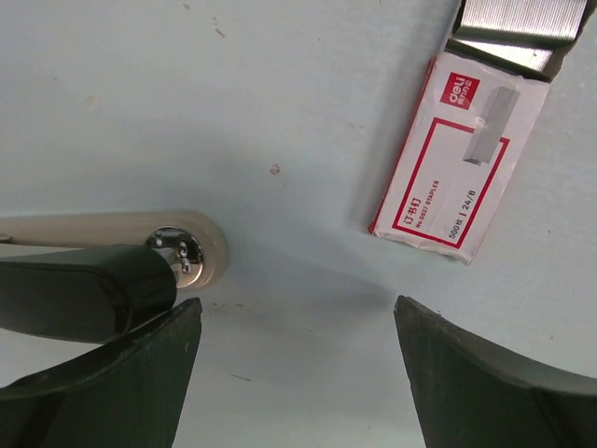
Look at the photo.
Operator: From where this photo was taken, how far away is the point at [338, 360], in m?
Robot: 0.175 metres
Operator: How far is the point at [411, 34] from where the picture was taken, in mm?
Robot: 121 millimetres
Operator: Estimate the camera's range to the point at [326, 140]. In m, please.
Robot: 0.139 metres
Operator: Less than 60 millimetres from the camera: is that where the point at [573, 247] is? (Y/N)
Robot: N
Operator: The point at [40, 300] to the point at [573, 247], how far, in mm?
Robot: 191 millimetres
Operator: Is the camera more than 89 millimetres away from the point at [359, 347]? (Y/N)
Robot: Y
